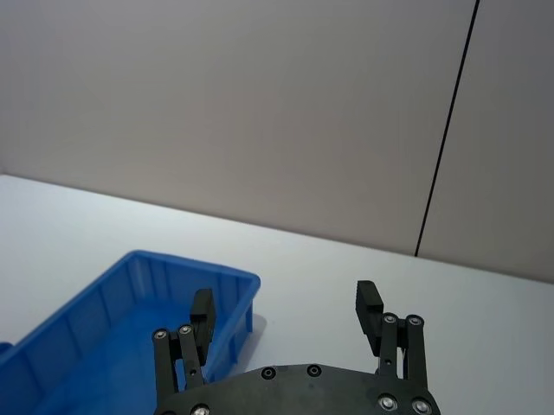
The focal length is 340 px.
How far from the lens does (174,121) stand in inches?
24.53

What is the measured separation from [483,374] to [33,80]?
91.4 cm

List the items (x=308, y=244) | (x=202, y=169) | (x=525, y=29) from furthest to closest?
(x=202, y=169) → (x=308, y=244) → (x=525, y=29)

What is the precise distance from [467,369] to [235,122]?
47.7 cm

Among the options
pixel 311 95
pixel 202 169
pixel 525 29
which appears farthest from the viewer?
pixel 202 169

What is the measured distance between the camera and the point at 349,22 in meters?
0.461

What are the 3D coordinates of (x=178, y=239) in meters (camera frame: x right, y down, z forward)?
(-0.170, 0.055, 0.599)

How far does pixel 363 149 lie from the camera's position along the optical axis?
0.526 m

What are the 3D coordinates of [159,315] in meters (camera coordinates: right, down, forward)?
(-0.146, 0.136, 0.429)

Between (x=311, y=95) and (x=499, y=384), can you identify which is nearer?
(x=499, y=384)

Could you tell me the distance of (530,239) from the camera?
49.2 centimetres

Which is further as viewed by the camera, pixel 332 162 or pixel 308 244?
pixel 308 244

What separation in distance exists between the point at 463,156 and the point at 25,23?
2.659 ft

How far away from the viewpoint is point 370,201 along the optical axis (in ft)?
1.828

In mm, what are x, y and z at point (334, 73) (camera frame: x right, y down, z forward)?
(86, -196, 495)

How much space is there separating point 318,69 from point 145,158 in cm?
38.5

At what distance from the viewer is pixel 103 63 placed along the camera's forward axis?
623 mm

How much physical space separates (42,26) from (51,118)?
0.588 ft

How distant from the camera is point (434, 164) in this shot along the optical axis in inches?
19.64

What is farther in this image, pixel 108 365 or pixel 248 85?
pixel 248 85

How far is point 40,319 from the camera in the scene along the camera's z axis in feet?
1.411

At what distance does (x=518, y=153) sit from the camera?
0.453 meters

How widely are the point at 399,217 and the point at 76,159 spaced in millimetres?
684
